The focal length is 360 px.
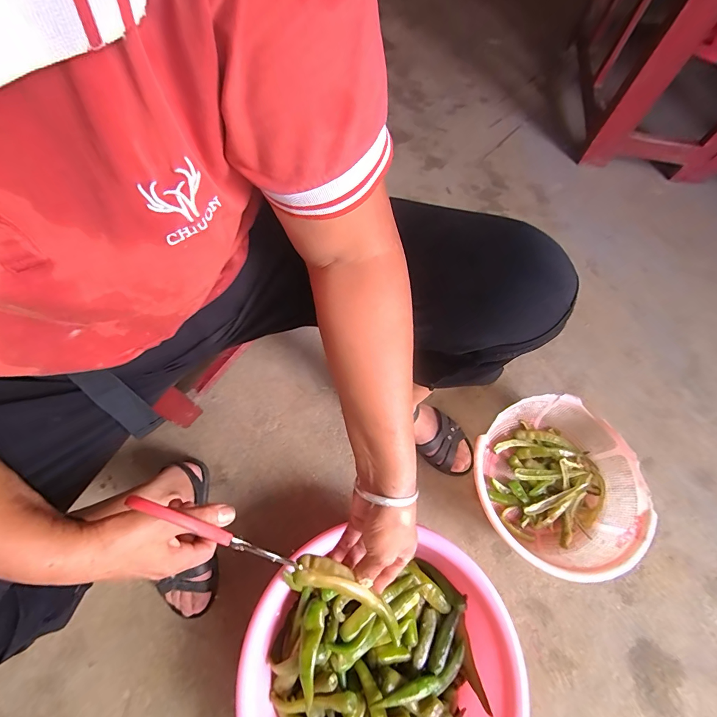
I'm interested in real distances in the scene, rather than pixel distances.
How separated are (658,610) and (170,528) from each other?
2.567 feet

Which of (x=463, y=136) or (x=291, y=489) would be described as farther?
(x=463, y=136)

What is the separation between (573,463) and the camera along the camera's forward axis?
65.9 cm

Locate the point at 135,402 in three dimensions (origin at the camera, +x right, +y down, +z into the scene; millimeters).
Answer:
(-229, 45, 372)

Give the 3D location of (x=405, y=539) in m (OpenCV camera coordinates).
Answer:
(0.044, 0.167, 0.336)

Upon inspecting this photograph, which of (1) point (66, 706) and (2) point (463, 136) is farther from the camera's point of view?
(2) point (463, 136)

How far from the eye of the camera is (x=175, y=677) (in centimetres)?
55.0

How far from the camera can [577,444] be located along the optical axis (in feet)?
2.295

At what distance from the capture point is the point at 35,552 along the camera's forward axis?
26.5 cm

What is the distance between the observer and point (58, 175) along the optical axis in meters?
0.173

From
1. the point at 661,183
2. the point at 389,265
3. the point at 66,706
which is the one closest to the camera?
the point at 389,265

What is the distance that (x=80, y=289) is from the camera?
8.78 inches

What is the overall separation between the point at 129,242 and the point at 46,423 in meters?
0.236

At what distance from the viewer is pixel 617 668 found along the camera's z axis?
57.4 cm

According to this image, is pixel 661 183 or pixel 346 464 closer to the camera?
pixel 346 464

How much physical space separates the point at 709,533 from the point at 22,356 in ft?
3.323

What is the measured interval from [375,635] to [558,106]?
1.443 m

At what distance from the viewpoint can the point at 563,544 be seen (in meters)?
0.627

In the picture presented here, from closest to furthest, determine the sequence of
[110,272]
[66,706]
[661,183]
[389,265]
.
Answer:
[110,272] → [389,265] → [66,706] → [661,183]

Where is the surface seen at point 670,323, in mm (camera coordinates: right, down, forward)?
(736, -83, 855)

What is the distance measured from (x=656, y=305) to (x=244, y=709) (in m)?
1.150

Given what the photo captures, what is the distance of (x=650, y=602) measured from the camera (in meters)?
0.615

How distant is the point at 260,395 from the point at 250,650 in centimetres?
40.7
